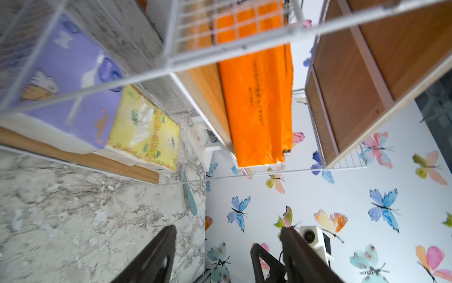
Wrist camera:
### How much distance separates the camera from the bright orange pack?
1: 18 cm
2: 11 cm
1

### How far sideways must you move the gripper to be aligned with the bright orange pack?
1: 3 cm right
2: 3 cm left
1

